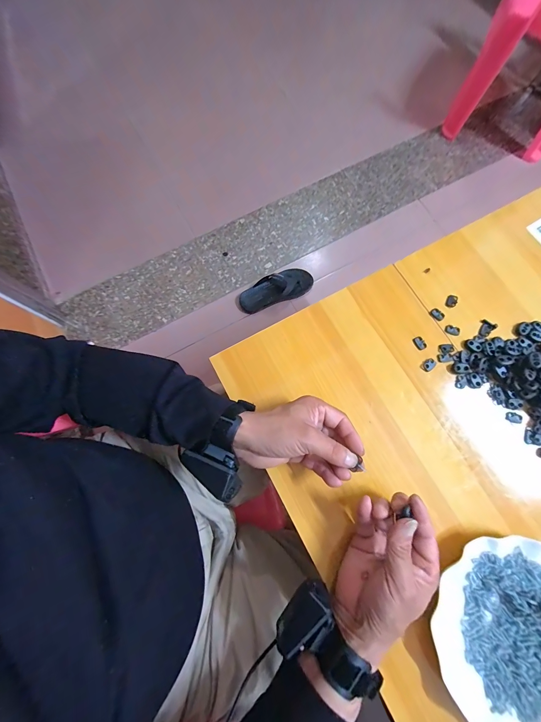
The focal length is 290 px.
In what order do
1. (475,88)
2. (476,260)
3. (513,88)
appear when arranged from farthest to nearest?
(513,88) → (475,88) → (476,260)

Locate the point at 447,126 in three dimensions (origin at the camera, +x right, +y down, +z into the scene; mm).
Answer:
(685, -905, 1120)

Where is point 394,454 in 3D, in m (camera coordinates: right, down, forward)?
(0.157, 0.119, 0.368)

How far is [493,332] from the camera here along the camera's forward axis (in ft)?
1.30

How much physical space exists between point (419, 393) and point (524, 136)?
1417mm

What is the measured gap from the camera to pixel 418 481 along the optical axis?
1.169 ft

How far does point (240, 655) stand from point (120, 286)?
964 mm

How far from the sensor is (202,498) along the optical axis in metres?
0.42

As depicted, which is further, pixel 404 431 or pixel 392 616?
pixel 404 431

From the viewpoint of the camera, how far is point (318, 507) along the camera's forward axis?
36.1cm

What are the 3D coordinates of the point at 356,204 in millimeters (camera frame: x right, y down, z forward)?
(312, -569, 1053)

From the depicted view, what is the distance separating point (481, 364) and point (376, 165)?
3.457 feet

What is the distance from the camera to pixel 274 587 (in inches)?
15.63

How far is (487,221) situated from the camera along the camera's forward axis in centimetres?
44.1

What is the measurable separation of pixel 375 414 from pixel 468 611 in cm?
22.4

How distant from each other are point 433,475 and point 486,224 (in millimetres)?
378

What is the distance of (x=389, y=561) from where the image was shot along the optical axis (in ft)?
0.89

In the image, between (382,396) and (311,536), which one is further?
(382,396)

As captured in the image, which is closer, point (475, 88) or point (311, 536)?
point (311, 536)

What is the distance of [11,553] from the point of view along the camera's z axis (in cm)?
31.3

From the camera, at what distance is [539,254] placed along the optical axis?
0.43 metres

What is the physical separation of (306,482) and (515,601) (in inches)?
9.59

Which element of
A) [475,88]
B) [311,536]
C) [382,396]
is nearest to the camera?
[311,536]
